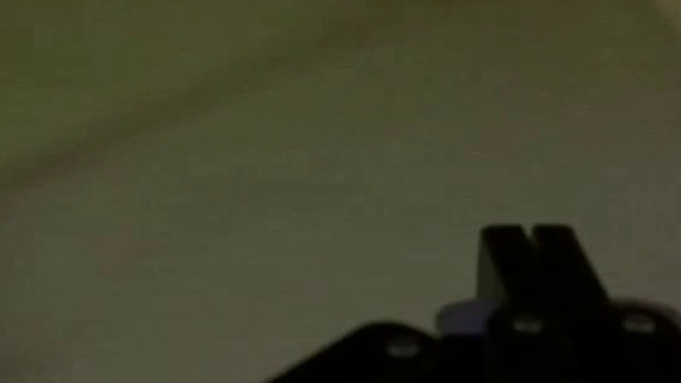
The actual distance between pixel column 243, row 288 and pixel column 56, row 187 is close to 226 mm.
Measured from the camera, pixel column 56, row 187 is 663 mm away.
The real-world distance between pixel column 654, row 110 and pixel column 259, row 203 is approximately 294 mm.
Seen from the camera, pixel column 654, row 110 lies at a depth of 644 mm.
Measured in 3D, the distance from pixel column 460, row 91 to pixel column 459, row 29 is 168 mm.
